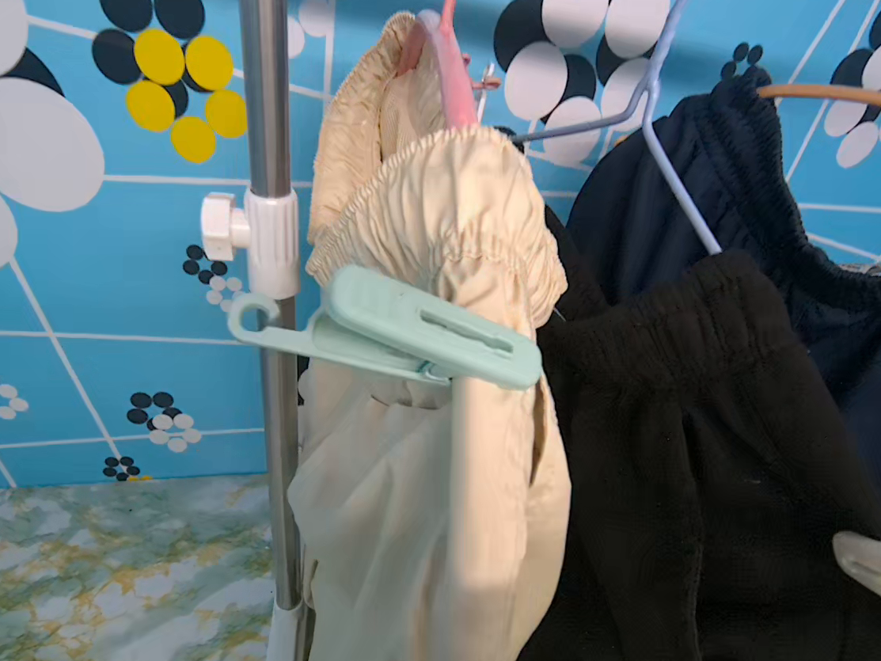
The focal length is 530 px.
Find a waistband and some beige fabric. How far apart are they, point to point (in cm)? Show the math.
Waistband: pixel (706, 321), depth ≈ 20.9 cm
Beige fabric: pixel (480, 542), depth ≈ 14.0 cm
Difference in the image plane ≈ 11.7 cm
Depth difference = 20.9 - 14.0 = 6.9 cm
Straight-line distance = sqrt(difference in the image plane^2 + depth difference^2) = sqrt(11.7^2 + 6.9^2) = 13.6 cm
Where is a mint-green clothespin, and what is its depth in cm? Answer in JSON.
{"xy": [385, 328], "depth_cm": 13.1}
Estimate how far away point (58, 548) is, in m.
0.552
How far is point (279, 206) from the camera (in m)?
0.256
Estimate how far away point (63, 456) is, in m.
0.585
